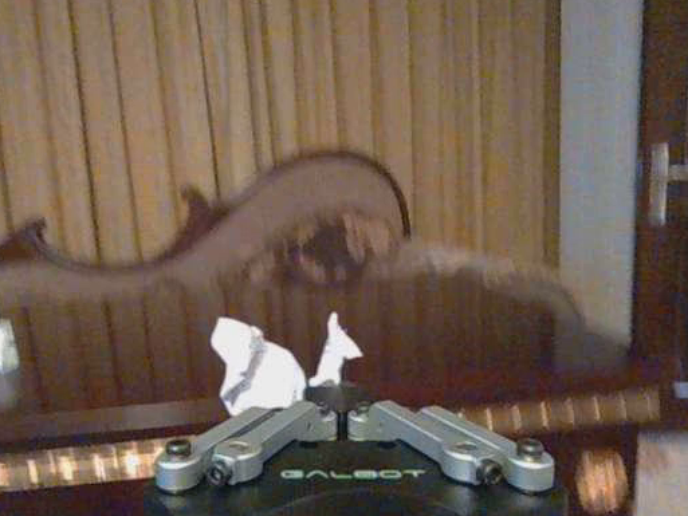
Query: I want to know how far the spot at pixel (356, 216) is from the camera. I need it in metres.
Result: 1.76 meters
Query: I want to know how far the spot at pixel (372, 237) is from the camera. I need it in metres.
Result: 1.75 meters
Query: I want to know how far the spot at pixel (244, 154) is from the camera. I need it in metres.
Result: 2.41 meters
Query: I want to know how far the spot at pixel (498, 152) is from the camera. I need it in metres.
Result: 2.67 meters
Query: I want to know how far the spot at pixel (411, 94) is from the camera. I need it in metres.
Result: 2.55 meters
